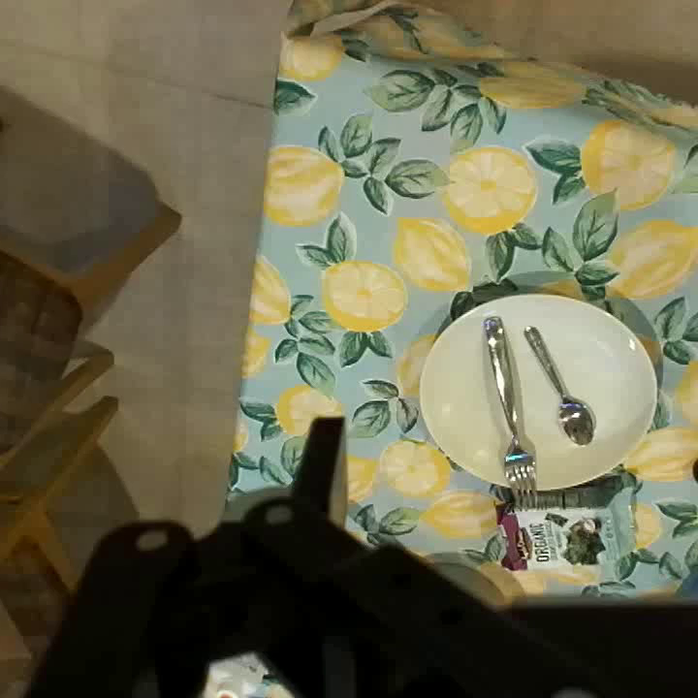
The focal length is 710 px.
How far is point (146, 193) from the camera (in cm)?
142.7
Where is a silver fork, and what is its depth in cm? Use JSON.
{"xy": [506, 399], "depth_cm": 68.8}
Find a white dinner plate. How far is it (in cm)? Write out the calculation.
Position in the image: (615, 375)
Edges: (420, 393), (657, 393)
Apparent size = 657 - 420 = 237 px
True size ≈ 22.0 cm
Depth = focal length · true size / apparent size = 710 · 22.0 / 237 = 65.9 cm
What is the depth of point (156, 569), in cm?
10.0
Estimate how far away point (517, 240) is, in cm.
62.1
